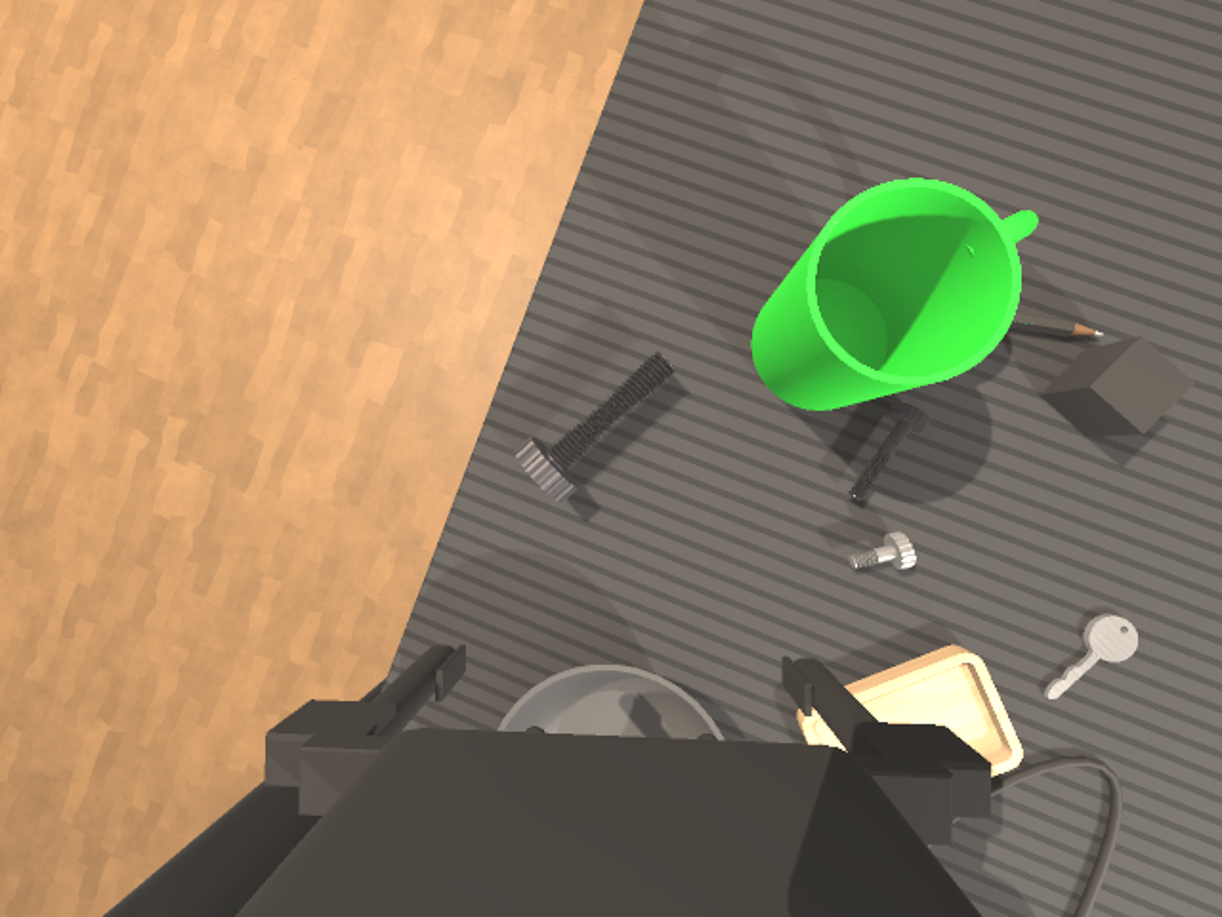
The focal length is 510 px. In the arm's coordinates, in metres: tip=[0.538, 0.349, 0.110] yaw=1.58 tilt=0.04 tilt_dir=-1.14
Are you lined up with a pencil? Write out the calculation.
Pencil: at (1051, 325)
Going straight down, the gripper lands at: (633, 574)
Gap right in the image ~ 0.217 m
Gap up in the image ~ 0.142 m
Image right, in the arm's axes = (cos(yaw), sin(yaw)) = (cos(1.58), sin(1.58)) = (-0.009, 1.000)
Image up, in the arm's axes = (-sin(yaw), cos(yaw)) = (-1.000, -0.009)
Move = gap right * image right + gap up * image up = 0.217 * (-0.009, 1.000) + 0.142 * (-1.000, -0.009) = (-0.144, 0.216) m
Target = tip + move = (0.538, 0.349) + (-0.144, 0.216) = (0.394, 0.565) m
Distance to move = sqrt((-0.144)**2 + 0.216**2) = 0.260 m
Lined up (within 0.02 m)? 0.260 >= 0.02, so no
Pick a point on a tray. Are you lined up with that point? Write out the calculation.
Tray: at (934, 698)
Going straight down, the gripper lands at: (633, 574)
Gap right in the image ~ 0.167 m
Gap up in the image ~ -0.061 m
Image right, in the arm's axes = (cos(yaw), sin(yaw)) = (cos(1.58), sin(1.58)) = (-0.009, 1.000)
Image up, in the arm's axes = (-sin(yaw), cos(yaw)) = (-1.000, -0.009)
Move = gap right * image right + gap up * image up = 0.167 * (-0.009, 1.000) + (-0.061) * (-1.000, -0.009) = (0.059, 0.168) m
Target = tip + move = (0.538, 0.349) + (0.059, 0.168) = (0.597, 0.517) m
Distance to move = sqrt(0.059**2 + 0.168**2) = 0.178 m
Lined up (within 0.02 m)? 0.178 >= 0.02, so no
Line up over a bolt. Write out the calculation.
Bolt: at (583, 436)
Going straight down, the gripper lands at: (633, 574)
Gap right in the image ~ -0.027 m
Gap up in the image ~ 0.077 m
Image right, in the arm's axes = (cos(yaw), sin(yaw)) = (cos(1.58), sin(1.58)) = (-0.009, 1.000)
Image up, in the arm's axes = (-sin(yaw), cos(yaw)) = (-1.000, -0.009)
Move = gap right * image right + gap up * image up = -0.027 * (-0.009, 1.000) + 0.077 * (-1.000, -0.009) = (-0.077, -0.028) m
Target = tip + move = (0.538, 0.349) + (-0.077, -0.028) = (0.461, 0.321) m
Distance to move = sqrt((-0.077)**2 + (-0.028)**2) = 0.082 m
Already lined up (within 0.02 m)? 0.082 >= 0.02, so no
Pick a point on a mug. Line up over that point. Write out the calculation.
Mug: at (892, 297)
Going straight down, the gripper lands at: (633, 574)
Gap right in the image ~ 0.130 m
Gap up in the image ~ 0.153 m
Image right, in the arm's axes = (cos(yaw), sin(yaw)) = (cos(1.58), sin(1.58)) = (-0.009, 1.000)
Image up, in the arm's axes = (-sin(yaw), cos(yaw)) = (-1.000, -0.009)
Move = gap right * image right + gap up * image up = 0.130 * (-0.009, 1.000) + 0.153 * (-1.000, -0.009) = (-0.154, 0.129) m
Target = tip + move = (0.538, 0.349) + (-0.154, 0.129) = (0.384, 0.478) m
Distance to move = sqrt((-0.154)**2 + 0.129**2) = 0.201 m
Already lined up (within 0.02 m)? 0.201 >= 0.02, so no
